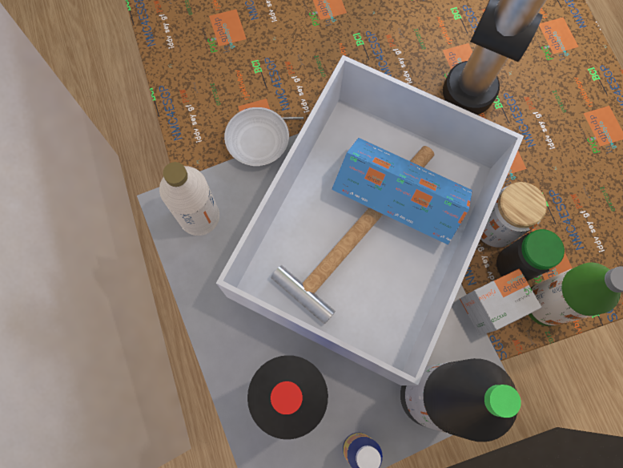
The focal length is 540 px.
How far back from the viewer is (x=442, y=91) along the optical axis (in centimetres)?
95.9

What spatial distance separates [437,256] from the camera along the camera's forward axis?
0.873 m

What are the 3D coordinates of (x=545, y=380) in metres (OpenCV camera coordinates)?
(0.754, 0.471, 1.737)

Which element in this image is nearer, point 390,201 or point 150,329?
point 390,201

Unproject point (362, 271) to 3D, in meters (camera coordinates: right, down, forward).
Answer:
(0.081, 0.059, 0.863)

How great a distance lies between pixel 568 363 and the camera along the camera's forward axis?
5.753 feet

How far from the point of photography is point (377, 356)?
82.7 cm

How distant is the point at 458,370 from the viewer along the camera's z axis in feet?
1.934

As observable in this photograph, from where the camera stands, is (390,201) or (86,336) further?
(86,336)

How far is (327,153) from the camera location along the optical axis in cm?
91.7

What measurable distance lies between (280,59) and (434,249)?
433mm

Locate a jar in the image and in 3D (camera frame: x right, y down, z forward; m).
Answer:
[532, 254], at (0.312, 0.029, 0.762)

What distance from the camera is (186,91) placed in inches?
37.25

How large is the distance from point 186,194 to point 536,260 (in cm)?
49.7

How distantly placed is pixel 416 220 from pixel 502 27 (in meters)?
0.296

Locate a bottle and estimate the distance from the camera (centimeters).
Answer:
[580, 293], 70.3 centimeters

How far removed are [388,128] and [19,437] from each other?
0.718 metres

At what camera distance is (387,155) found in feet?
2.799

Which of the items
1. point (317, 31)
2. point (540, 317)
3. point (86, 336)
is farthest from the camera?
point (86, 336)

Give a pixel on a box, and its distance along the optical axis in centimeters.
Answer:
(403, 191), 81.0 centimeters
